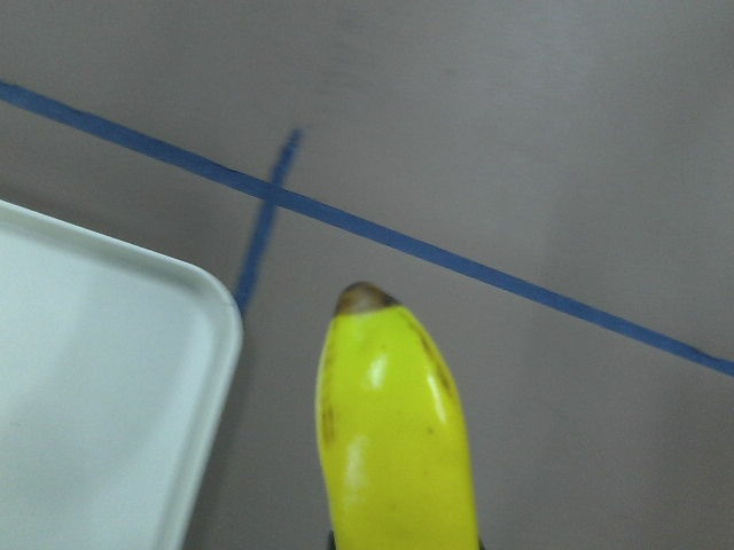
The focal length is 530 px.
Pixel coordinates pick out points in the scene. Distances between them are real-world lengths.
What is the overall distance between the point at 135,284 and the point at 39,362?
0.055 metres

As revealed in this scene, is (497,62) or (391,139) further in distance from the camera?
(497,62)

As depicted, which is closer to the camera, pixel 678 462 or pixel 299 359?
pixel 299 359

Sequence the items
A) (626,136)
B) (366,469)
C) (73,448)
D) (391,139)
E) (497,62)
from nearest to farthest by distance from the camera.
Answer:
(366,469) < (73,448) < (391,139) < (497,62) < (626,136)

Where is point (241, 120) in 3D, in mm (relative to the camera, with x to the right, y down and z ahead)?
(-67, -84, 284)

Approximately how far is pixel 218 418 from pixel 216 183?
12.1 centimetres

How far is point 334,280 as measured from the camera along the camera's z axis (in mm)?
292

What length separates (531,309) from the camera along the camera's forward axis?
32.5cm

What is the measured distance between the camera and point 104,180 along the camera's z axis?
26.4cm

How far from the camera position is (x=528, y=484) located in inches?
12.43

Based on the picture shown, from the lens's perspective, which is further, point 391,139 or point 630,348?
point 630,348

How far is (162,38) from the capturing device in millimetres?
276

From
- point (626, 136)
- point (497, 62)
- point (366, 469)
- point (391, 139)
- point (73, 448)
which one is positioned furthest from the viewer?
point (626, 136)

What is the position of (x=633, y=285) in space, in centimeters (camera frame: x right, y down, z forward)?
(17.3, 0.5, 34.7)

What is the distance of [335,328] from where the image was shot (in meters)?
0.125

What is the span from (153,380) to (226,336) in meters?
0.041

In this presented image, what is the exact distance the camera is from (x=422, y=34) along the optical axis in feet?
1.041

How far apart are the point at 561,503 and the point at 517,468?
0.122 ft

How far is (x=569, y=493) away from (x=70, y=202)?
1.054 ft

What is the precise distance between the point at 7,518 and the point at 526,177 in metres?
0.326

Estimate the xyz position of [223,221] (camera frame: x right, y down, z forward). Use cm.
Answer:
(-7.5, -2.9, 27.8)

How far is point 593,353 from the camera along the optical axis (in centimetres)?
33.5

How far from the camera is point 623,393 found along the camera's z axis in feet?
1.111
